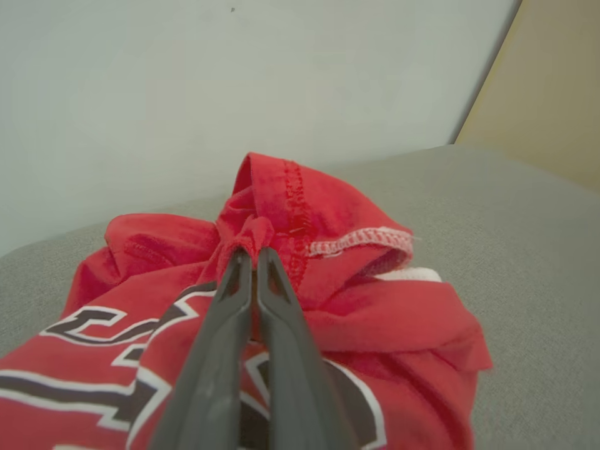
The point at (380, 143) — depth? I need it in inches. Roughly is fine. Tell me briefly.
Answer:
28in.
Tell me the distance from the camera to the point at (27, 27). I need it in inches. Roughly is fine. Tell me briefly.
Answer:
11in from the camera.
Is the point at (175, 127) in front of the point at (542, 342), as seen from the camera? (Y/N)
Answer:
N
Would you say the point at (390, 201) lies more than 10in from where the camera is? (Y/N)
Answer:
Y
